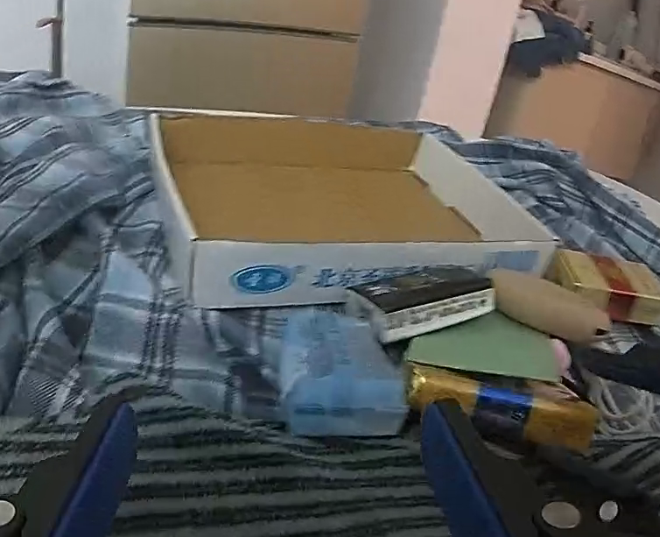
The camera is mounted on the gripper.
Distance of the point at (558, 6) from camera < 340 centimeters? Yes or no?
Yes.
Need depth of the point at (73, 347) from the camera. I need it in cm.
22 centimeters.
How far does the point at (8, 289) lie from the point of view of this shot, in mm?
220 millimeters.
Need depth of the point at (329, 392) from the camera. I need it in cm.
19 centimeters.
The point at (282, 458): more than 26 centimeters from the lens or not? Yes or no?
No.
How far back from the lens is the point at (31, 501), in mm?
68 millimeters.
